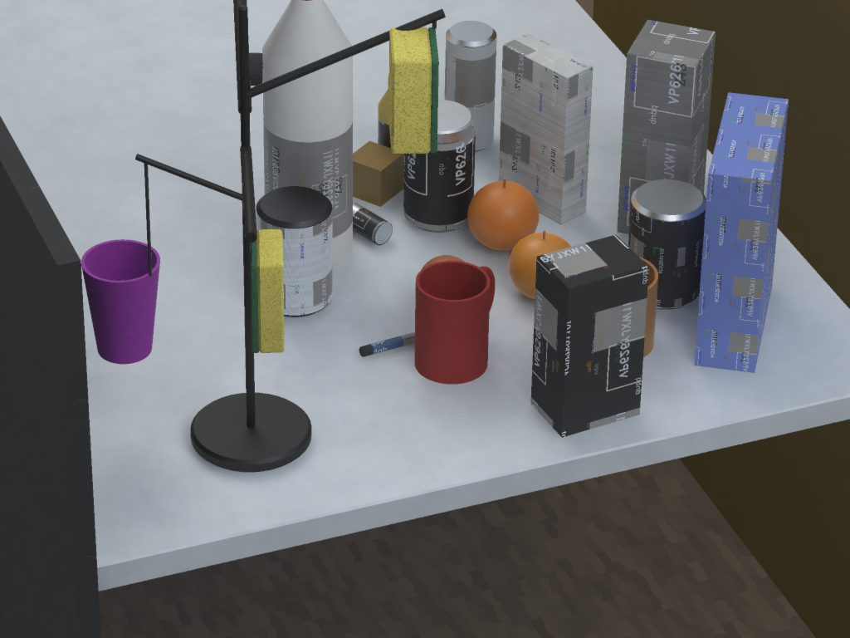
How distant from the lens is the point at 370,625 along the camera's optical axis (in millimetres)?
4096

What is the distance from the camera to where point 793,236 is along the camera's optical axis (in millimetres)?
3920

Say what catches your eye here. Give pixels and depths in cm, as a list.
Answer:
- sponge (413, 90): 278.8 cm
- battery (370, 225): 331.4 cm

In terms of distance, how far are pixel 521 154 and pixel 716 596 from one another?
3.227 ft

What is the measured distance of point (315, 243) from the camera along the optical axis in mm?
3171

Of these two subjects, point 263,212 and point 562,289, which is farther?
point 263,212

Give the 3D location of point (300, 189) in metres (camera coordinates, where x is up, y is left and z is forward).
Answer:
(0.126, 0.122, 3.202)

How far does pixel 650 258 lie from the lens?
3.202m

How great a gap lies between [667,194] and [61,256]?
2.423 ft

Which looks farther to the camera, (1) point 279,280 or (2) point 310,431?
(2) point 310,431

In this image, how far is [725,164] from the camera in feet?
9.998

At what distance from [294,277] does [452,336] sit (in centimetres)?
18.6

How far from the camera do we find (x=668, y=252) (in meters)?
3.193

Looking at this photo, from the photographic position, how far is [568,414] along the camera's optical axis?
9.985 ft

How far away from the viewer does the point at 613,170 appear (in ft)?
11.321

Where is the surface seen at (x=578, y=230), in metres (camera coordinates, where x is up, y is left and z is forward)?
(0.090, -0.157, 3.353)

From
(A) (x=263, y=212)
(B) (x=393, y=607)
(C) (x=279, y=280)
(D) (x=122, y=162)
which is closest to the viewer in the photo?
(C) (x=279, y=280)

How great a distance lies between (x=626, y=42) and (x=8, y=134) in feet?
5.153
